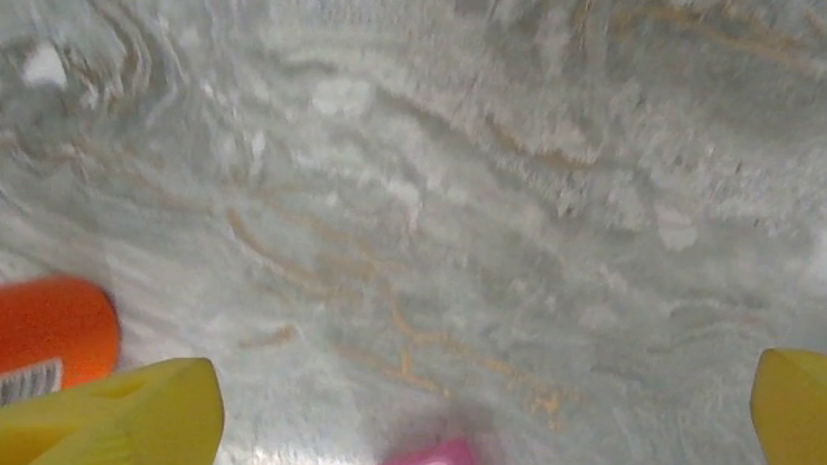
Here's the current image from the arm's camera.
[request] To center the gripper on the orange bottle at (x=48, y=327), go left or right?
[reply] left
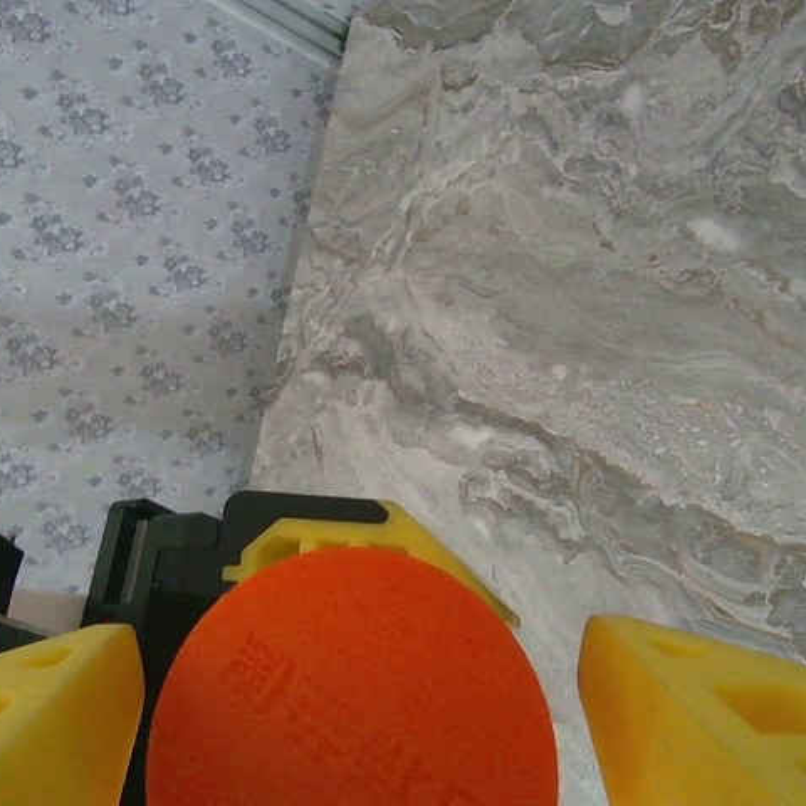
[request] To center the gripper on the white fleck at (x=714, y=235), go left or right?
[reply] right
